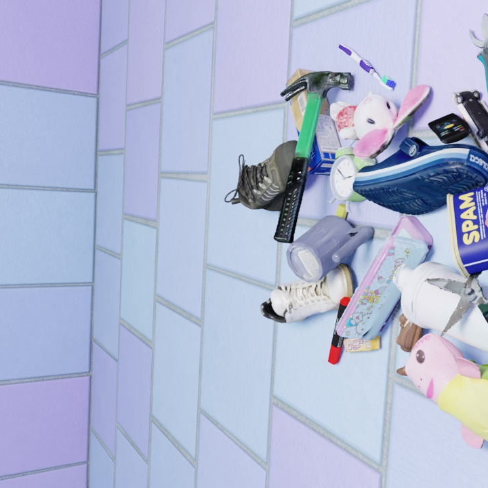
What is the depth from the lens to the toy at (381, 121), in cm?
100.5
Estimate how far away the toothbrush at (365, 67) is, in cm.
107.7
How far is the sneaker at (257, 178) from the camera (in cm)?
123.0
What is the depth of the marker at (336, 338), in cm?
111.8
